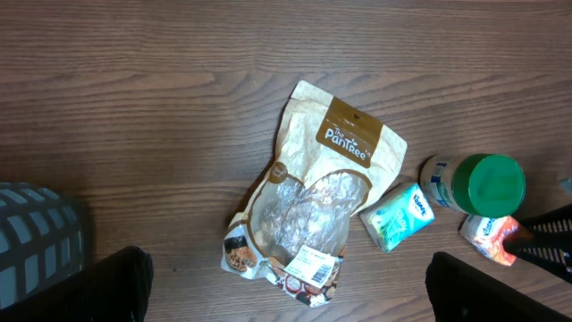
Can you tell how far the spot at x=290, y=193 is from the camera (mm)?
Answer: 305
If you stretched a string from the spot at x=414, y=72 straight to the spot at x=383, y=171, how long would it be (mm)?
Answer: 135
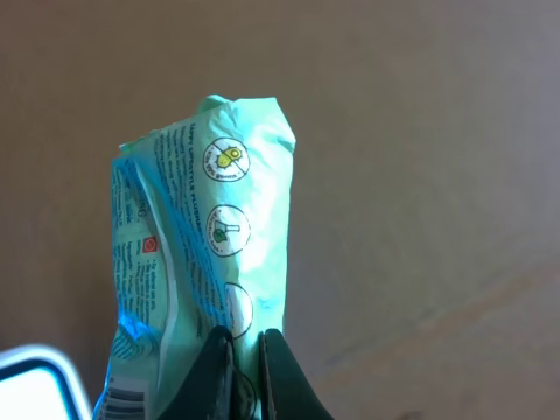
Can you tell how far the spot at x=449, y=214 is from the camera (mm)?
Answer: 215
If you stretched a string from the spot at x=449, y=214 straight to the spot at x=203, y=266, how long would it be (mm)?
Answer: 167
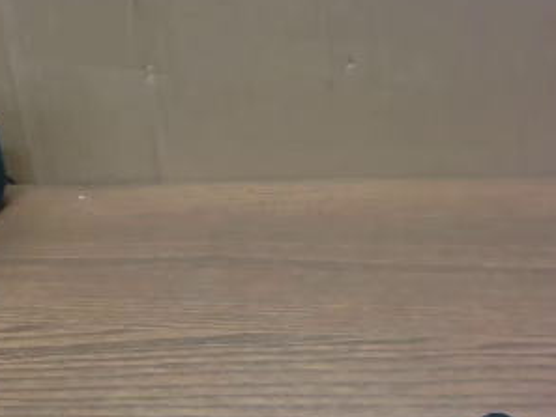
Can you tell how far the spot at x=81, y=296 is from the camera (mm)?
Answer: 450
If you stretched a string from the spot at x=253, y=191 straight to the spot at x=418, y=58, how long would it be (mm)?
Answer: 195
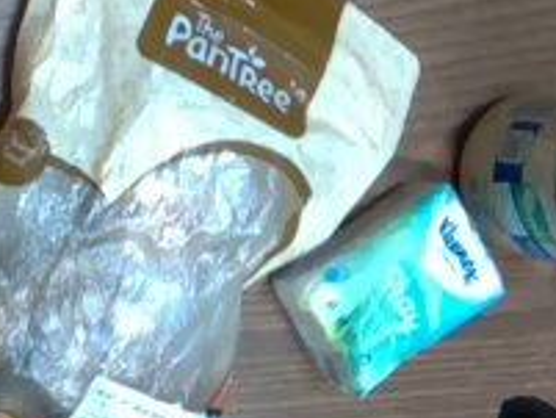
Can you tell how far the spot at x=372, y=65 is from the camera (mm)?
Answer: 356
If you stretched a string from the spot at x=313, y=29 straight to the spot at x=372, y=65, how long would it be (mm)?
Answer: 29
